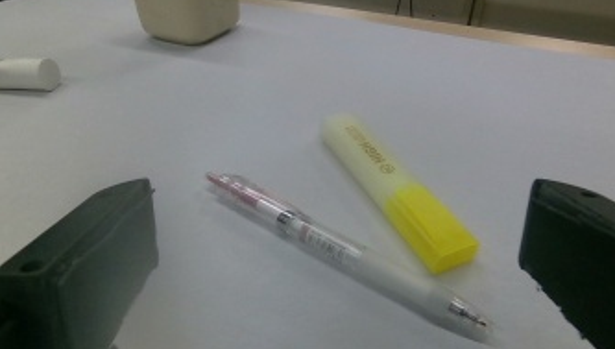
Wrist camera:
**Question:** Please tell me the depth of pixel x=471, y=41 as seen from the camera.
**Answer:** 15.0 inches.

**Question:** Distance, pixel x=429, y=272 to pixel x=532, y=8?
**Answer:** 56.4 inches.

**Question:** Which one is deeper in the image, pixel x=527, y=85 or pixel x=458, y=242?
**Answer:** Pixel x=527, y=85.

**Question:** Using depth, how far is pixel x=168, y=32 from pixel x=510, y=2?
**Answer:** 51.2 inches.

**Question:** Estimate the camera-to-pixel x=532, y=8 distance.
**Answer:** 50.9 inches.

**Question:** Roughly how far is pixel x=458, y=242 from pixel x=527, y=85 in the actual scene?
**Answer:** 7.9 inches.

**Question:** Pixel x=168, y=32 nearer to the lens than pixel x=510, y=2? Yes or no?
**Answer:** Yes.

